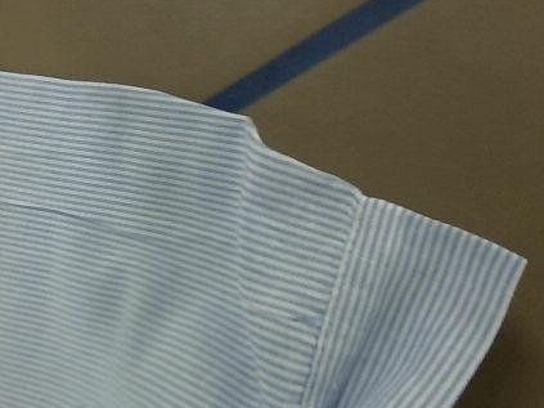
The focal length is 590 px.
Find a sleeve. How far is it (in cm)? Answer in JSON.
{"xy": [423, 291], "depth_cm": 18.1}
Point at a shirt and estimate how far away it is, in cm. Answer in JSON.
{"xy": [122, 306], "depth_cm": 21.3}
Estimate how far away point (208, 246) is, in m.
0.208
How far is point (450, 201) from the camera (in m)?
0.190
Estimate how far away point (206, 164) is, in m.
0.206
